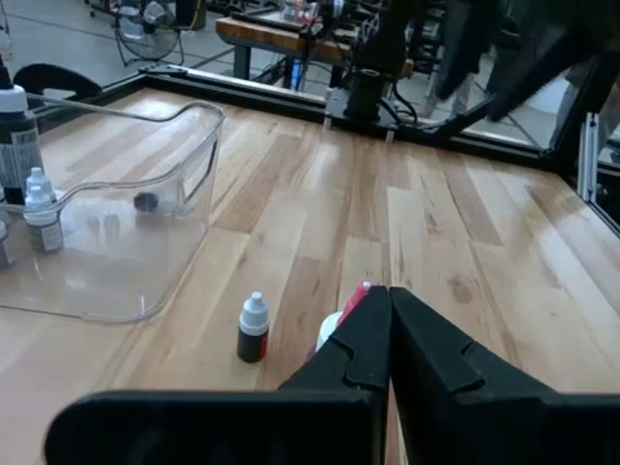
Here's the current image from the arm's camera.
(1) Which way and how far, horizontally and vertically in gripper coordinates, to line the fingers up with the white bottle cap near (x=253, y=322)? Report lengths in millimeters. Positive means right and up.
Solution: [-73, -81]
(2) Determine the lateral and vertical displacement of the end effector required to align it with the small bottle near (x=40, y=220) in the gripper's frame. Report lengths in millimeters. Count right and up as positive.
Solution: [-216, -26]
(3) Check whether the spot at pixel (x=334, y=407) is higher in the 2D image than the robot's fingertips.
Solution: no
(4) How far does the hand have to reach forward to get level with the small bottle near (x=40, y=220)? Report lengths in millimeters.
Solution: 160
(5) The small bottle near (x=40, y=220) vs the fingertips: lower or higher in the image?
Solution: higher
